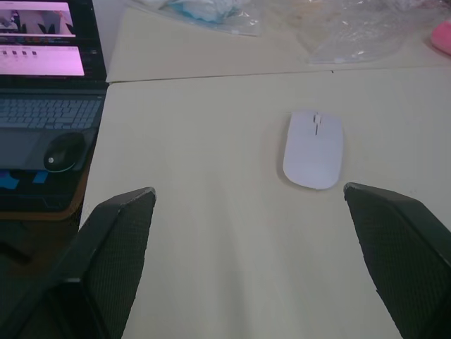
(1) What's the grasp width for the mouse located at (315, 140)? (Unit: metres)
Solution: It's about 0.056 meters across.
(2) What's the depth of the laptop in this frame? (Unit: metres)
Solution: That's 0.636 meters.
(3) Say the depth of the mouse located at (315, 140). (Unit: metres)
Solution: 0.290 meters from the camera.
